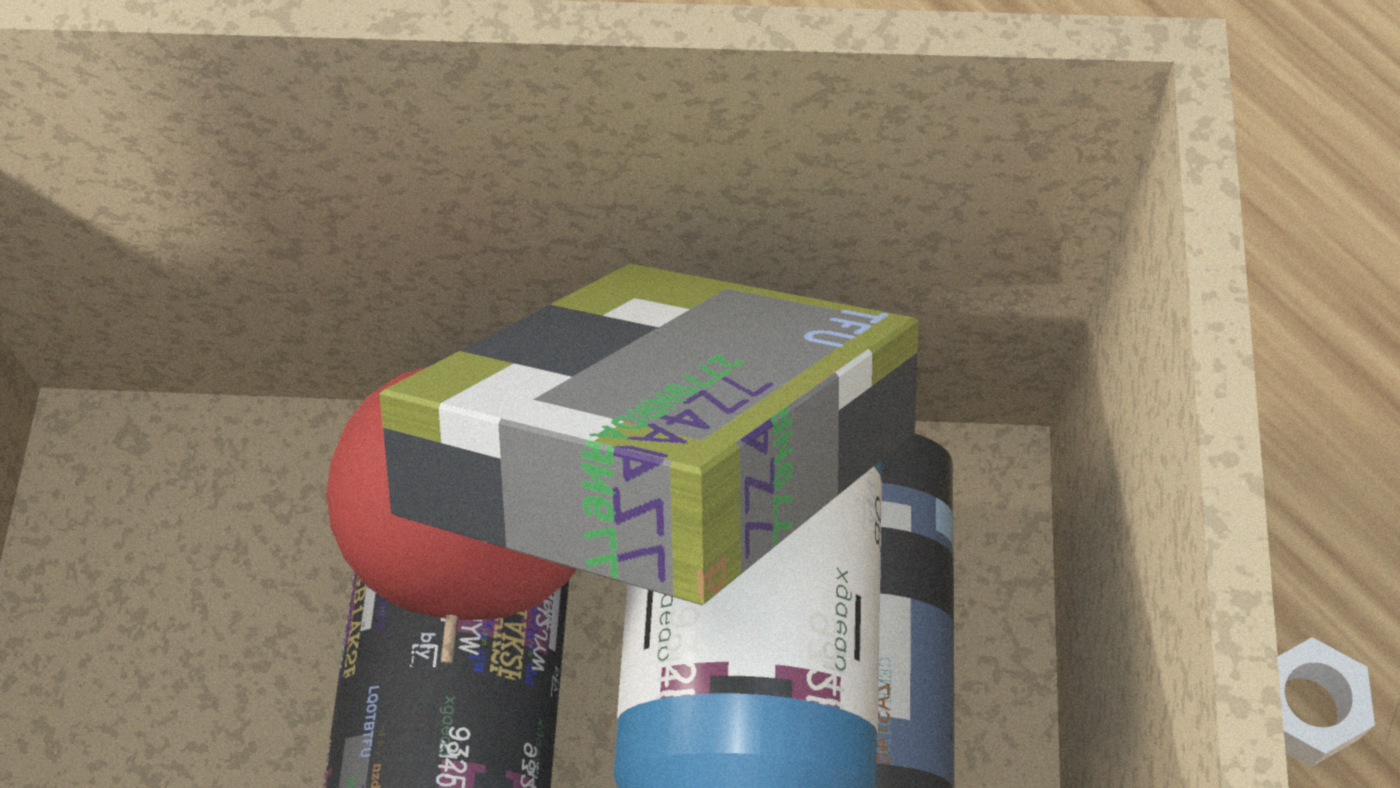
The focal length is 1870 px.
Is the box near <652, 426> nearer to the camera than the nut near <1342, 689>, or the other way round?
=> the box
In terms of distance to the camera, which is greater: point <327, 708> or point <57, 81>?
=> point <327, 708>
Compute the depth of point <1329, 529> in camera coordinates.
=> 19.5 inches
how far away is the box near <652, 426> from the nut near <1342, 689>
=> 9.0 inches
